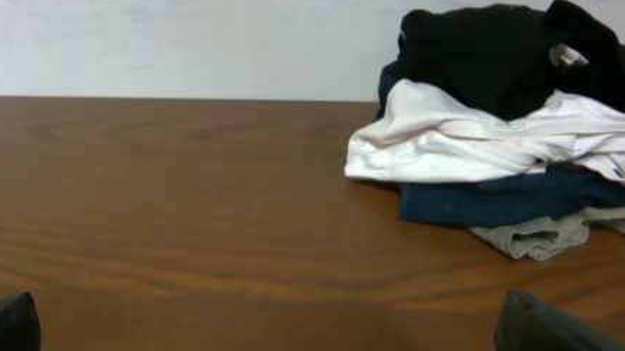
In terms of depth, which comes first from the camera: the spot at pixel x=448, y=235 or the spot at pixel x=191, y=108?
The spot at pixel x=448, y=235
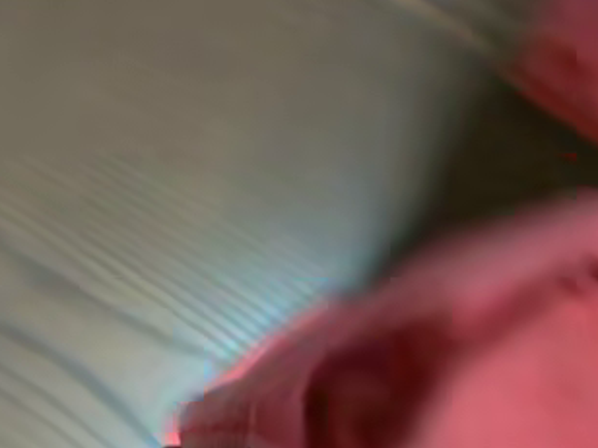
In terms of depth, which comes first from the camera: the spot at pixel x=132, y=181 or the shirt at x=593, y=352?
The shirt at x=593, y=352
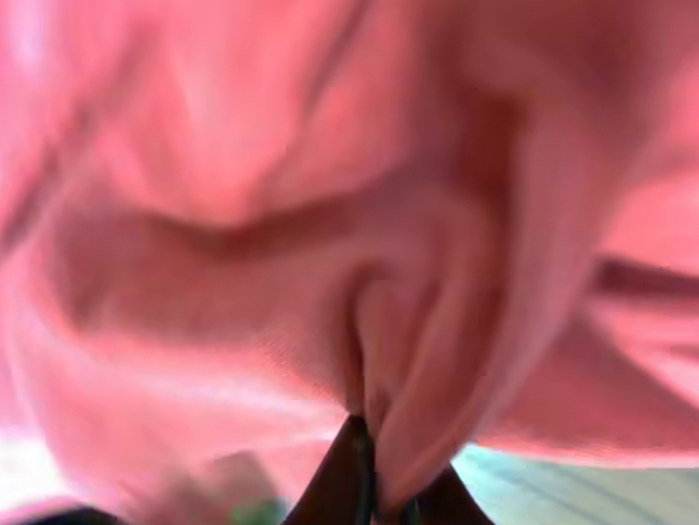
In terms of depth, which comes first from the camera: the spot at pixel x=408, y=471 or the spot at pixel x=369, y=69?
The spot at pixel x=408, y=471
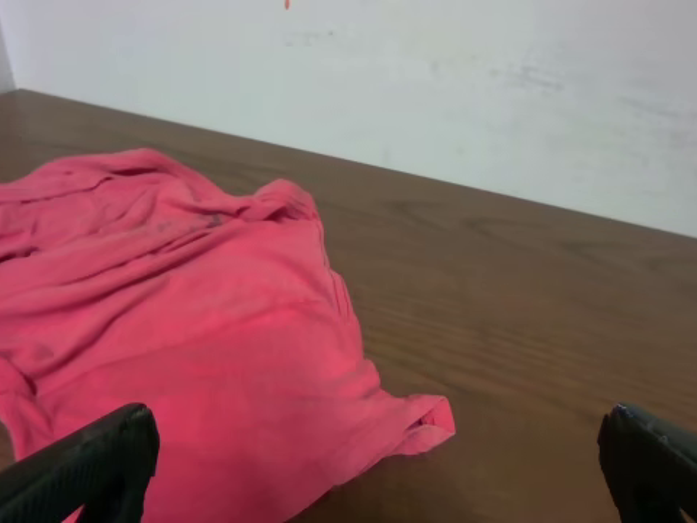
In terms of depth, which comes first from the camera: the shirt at x=176, y=304 or the spot at pixel x=217, y=64?
The shirt at x=176, y=304
